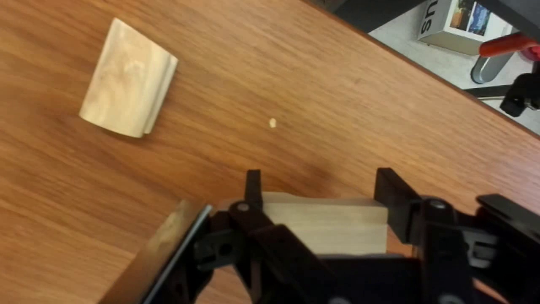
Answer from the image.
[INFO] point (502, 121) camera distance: 21.2 centimetres
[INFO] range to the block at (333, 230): 14.8 centimetres
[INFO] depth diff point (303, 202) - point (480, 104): -5.9 centimetres
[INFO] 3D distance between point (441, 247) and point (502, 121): 17.1 centimetres
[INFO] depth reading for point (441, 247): 9.0 centimetres
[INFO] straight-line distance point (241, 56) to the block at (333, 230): 11.3 centimetres
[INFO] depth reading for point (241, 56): 18.6 centimetres
